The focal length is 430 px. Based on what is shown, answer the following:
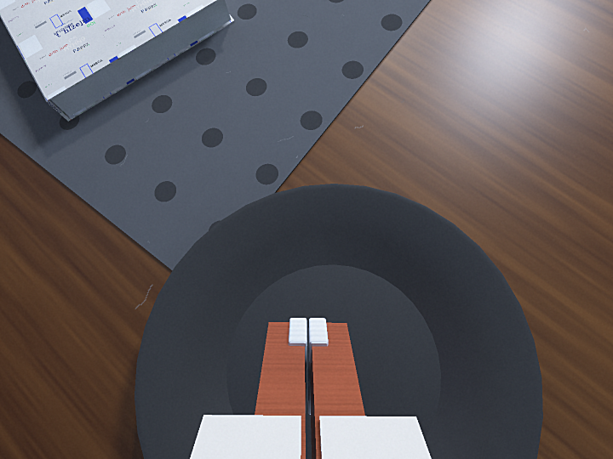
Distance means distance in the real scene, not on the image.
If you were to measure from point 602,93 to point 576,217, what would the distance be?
88mm

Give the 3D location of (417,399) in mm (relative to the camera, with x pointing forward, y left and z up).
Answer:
(224, -58, -88)

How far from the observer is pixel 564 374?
0.226 m

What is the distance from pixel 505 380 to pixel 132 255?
0.222 m

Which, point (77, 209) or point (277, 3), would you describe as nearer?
point (77, 209)

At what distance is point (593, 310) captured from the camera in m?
0.235

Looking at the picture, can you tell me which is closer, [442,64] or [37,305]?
[37,305]

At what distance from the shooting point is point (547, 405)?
0.223m

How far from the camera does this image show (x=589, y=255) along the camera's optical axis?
244mm

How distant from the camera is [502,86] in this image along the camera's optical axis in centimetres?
28.2

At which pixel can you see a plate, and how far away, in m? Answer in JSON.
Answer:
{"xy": [362, 275], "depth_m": 0.247}

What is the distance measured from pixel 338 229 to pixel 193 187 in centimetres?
10.0

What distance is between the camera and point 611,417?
218mm

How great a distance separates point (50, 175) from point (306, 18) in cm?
21.0

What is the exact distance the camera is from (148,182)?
0.283 meters

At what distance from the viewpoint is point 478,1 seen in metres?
0.305

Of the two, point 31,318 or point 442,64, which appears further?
point 442,64

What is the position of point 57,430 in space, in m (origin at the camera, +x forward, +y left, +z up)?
(0.242, 0.139, -0.112)
